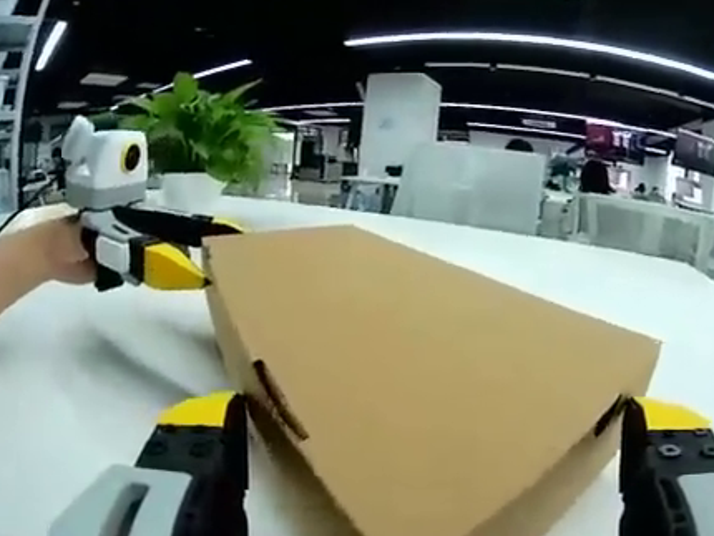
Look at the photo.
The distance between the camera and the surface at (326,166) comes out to 508.1 centimeters.
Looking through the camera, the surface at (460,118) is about 501.2 centimeters away.
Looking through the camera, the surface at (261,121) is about 68.6 centimeters away.
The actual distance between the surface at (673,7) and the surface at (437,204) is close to 292.9 centimeters.
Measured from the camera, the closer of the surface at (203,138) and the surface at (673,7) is the surface at (203,138).
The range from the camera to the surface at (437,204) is 104.3 centimeters.
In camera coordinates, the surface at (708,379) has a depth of 19.6 centimeters.
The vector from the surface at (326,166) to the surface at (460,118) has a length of 226.1 centimeters.
